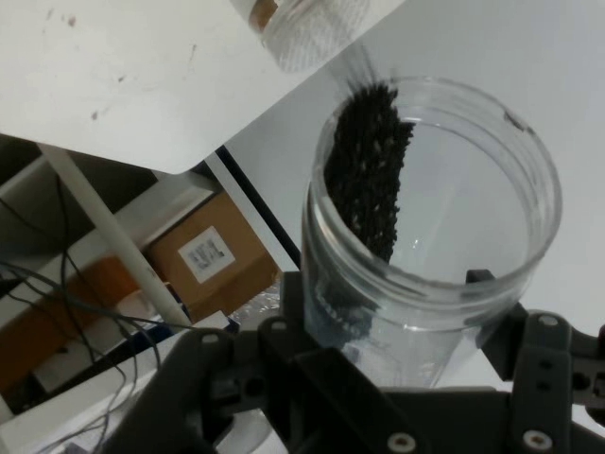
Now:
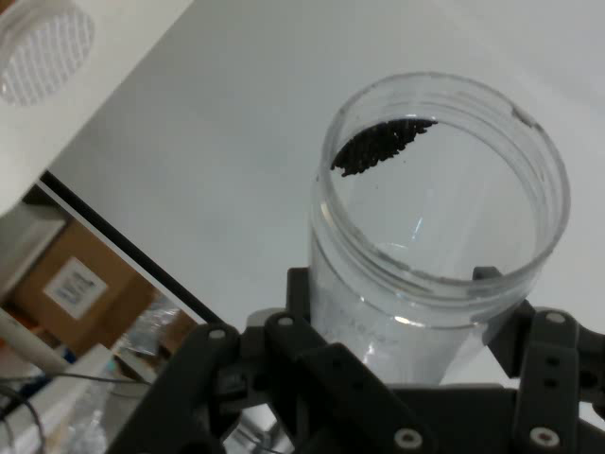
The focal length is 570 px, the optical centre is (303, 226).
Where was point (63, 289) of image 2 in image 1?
[196, 254]
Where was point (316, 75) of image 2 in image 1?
[494, 100]
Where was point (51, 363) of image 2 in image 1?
[174, 316]
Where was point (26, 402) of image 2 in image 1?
[155, 347]
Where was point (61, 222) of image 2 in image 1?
[211, 192]
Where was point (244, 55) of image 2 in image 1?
[424, 67]
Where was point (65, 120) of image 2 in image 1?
[259, 97]
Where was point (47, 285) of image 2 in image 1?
[183, 246]
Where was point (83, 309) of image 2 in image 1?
[208, 276]
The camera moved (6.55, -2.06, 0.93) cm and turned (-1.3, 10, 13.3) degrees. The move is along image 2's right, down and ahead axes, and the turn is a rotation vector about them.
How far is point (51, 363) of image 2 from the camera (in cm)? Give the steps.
Same point in image 1: (174, 316)
Lens distortion: small
Without the rotation = (174, 316) rotated by (1.3, -10, -13.3) degrees = (90, 348)
Shift in x = 90 - 51 = 39 px
Pixels from centre = 90 - 303 = -213 px
Depth = (focal length * move right - pixels from centre * move ahead) / shift = (570 * 6.55 - (-213) * 0.93) / 39 = (3733.5 - (-198.09)) / 39 = 3931.59 / 39 = 100.8 cm
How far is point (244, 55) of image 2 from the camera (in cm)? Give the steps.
Same point in image 1: (424, 67)
Lens distortion: small
Without the rotation = (424, 67) rotated by (1.3, -10, -13.3) degrees = (283, 44)
Shift in x = 283 - 244 = 39 px
Pixels from centre = 283 - 303 = -20 px
Depth = (focal length * move right - pixels from centre * move ahead) / shift = (570 * 6.55 - (-20) * 0.93) / 39 = (3733.5 - (-18.6)) / 39 = 3752.1 / 39 = 96.2 cm
